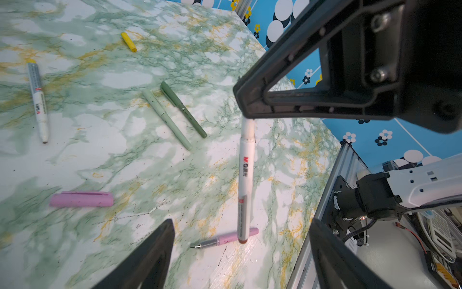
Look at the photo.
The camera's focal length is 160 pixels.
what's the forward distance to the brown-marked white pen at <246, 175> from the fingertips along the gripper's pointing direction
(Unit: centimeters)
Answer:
2.3 centimetres.
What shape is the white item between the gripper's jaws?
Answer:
It is long, thin and straight, like a stick.
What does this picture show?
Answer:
A black robotic gripper is over a green-and-white marbled tabletop with slim, pen-like items scattered on it, and a blue floral fabric and another robotic part are in the background.
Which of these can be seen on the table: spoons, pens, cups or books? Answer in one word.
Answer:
Pens
